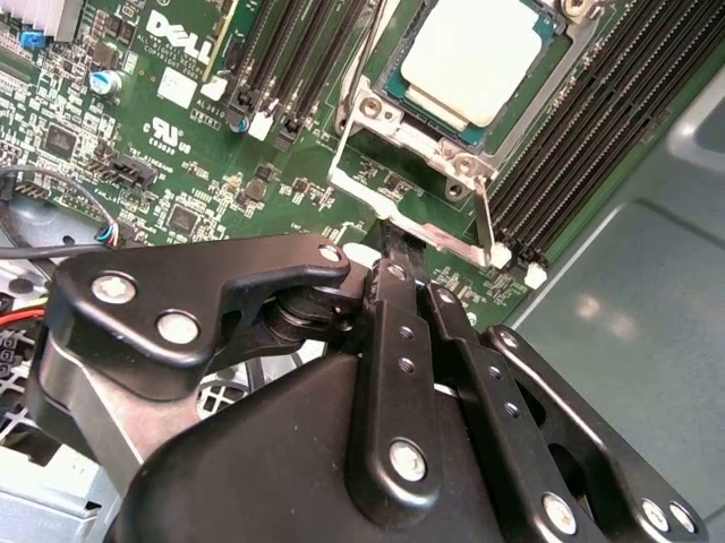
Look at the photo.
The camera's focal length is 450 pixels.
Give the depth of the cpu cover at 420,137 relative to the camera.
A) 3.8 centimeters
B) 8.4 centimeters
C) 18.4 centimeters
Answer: C
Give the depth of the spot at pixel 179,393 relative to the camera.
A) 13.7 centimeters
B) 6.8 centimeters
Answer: B
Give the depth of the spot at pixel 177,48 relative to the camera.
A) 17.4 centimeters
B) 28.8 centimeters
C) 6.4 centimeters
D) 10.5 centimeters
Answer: A
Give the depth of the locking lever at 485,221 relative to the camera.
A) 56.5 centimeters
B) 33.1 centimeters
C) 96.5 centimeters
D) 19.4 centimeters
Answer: D
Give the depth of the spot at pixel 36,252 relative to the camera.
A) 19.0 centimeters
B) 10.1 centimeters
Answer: A
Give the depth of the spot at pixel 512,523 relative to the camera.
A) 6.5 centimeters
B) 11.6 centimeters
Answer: A
